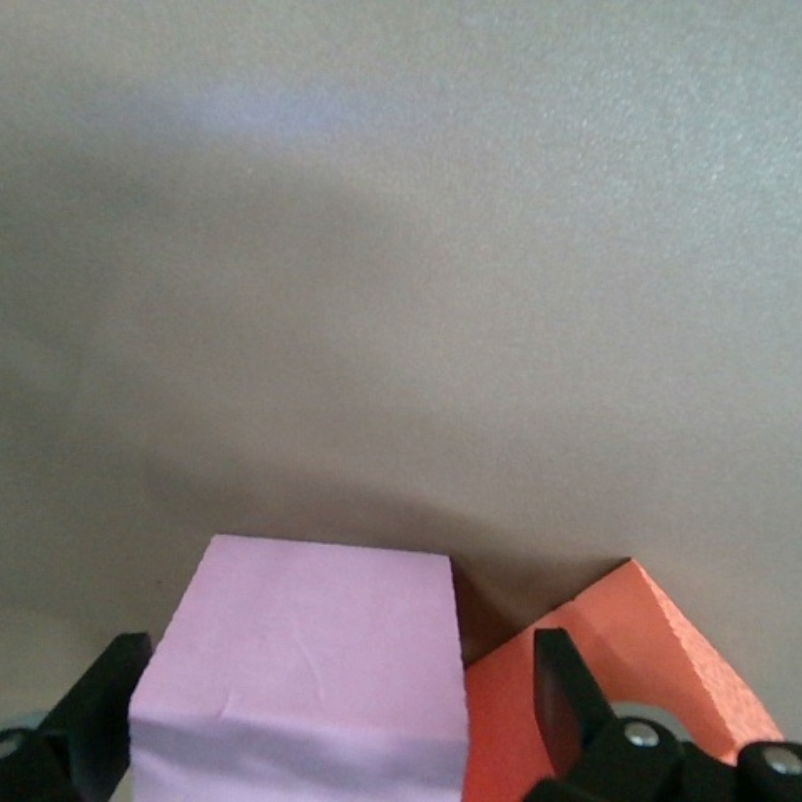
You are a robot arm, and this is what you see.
**Question:** How far do I need to slide sideways to line up with the orange block at (645,655)? Use cm.
**Answer:** right: 6.6

**Question:** Please say distance from gripper finger tip until the pink block at (304,675). Use cm. Leave out the unit.
**Answer:** 4.0

**Question:** Compute the depth of the orange block at (645,655) in camera coordinates. Use cm. Leave out the unit.
**Answer:** 13.7

